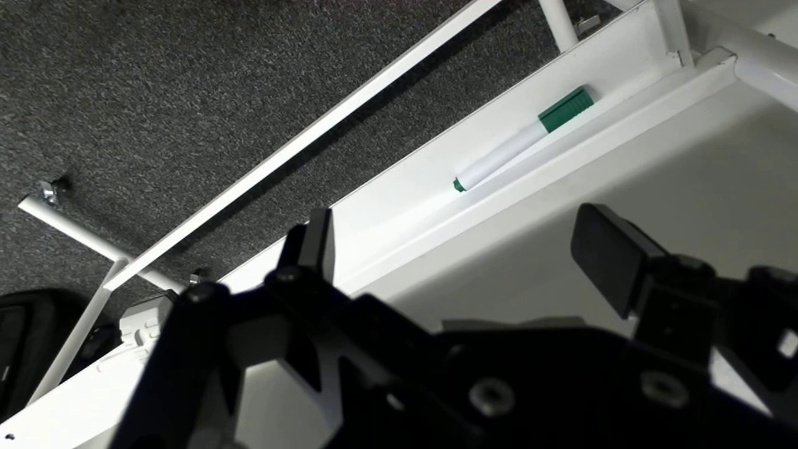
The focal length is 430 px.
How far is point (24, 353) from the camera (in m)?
1.351
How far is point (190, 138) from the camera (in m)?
1.092
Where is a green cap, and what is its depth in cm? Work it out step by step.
Position in the image: (566, 110)
Edge pixels: (544, 124), (587, 94)
Size in pixels = sqrt((587 - 544)**2 + (124 - 94)**2) = 52 px
Physical size ~ 4.3 cm
Distance = focal length * physical size / size in pixels = 430 * 4.3 / 52 = 35.6 cm
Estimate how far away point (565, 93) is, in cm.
36.1
